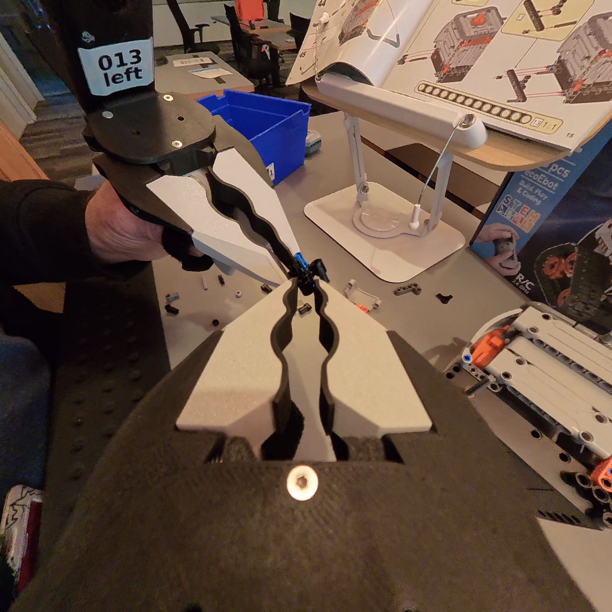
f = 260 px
Work out how far the spot at (130, 315) is from the camera's viewpoint.

296 mm

quick check: the spot at (103, 202) or the spot at (486, 235) closer to cam?

the spot at (103, 202)

Which sits closer to the camera, the spot at (427, 83) or the spot at (583, 101), in this frame?

the spot at (583, 101)

Tell which is farther away: the spot at (416, 393) or the spot at (544, 139).

the spot at (544, 139)

